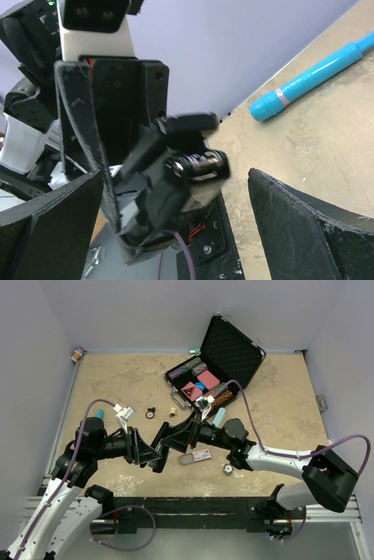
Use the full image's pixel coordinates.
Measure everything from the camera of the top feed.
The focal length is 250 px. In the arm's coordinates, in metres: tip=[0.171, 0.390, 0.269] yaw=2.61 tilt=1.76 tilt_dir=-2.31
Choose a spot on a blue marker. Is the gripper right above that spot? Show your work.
Blue marker: pixel (315, 72)
Going straight down, the gripper lands at: (172, 188)
Error right in the image ≈ 0.158 m
Error up in the image ≈ 0.325 m
Image right, in the arm's axes = (cos(yaw), sin(yaw)) = (cos(2.61), sin(2.61)) = (-0.862, 0.507)
Image up, in the arm's axes = (-sin(yaw), cos(yaw)) = (-0.507, -0.862)
Move = error right × image right + error up × image up = 0.158 × (-0.862, 0.507) + 0.325 × (-0.507, -0.862) = (-0.301, -0.200) m
Goal = tip + move = (0.171, 0.390) + (-0.301, -0.200) = (-0.130, 0.190) m
Distance to move = √((-0.301)² + (-0.200)²) = 0.361 m
Lined up (within 0.02 m)? 0.361 ≥ 0.02, so no
